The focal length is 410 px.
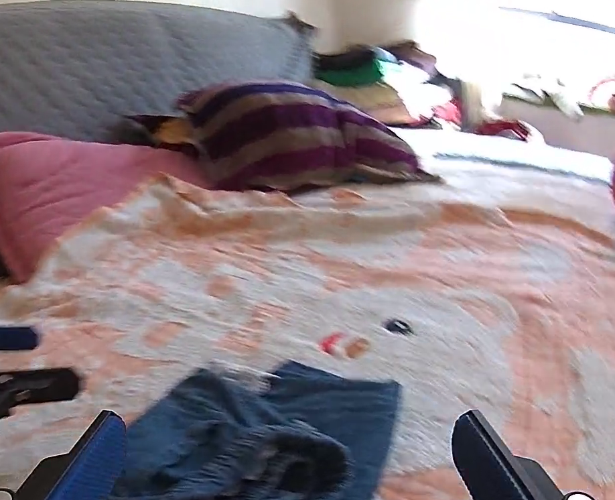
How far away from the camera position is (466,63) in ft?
7.941

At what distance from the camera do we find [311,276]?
0.566 meters

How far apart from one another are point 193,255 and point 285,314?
240 mm

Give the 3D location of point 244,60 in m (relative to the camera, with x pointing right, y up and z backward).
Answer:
(-0.227, 0.723, -1.438)

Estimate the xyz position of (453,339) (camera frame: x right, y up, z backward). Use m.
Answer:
(0.157, -0.091, -0.412)

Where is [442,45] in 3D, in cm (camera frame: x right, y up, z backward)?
(91.4, 141.0, -245.7)

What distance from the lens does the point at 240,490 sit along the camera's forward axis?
19.6 centimetres

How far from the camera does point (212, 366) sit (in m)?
0.391

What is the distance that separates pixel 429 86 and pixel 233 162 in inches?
70.11

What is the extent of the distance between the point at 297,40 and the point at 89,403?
193.7 centimetres

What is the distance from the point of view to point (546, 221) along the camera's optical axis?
2.332ft

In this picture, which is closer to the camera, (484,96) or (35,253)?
(35,253)

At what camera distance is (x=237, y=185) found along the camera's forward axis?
0.836 m

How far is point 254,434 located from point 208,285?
351mm

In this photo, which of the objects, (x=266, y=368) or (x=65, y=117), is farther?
(x=65, y=117)

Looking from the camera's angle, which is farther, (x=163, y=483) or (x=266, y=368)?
(x=266, y=368)

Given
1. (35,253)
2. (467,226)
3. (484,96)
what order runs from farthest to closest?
(484,96) > (467,226) > (35,253)

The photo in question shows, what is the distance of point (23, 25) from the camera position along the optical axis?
0.662 meters

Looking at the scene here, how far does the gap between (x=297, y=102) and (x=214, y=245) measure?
41.4 cm

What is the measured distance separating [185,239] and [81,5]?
2.427ft

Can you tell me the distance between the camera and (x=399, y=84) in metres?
1.946

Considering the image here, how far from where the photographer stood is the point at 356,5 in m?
2.605

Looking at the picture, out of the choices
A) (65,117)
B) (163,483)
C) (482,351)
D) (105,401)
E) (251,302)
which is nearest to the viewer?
(163,483)
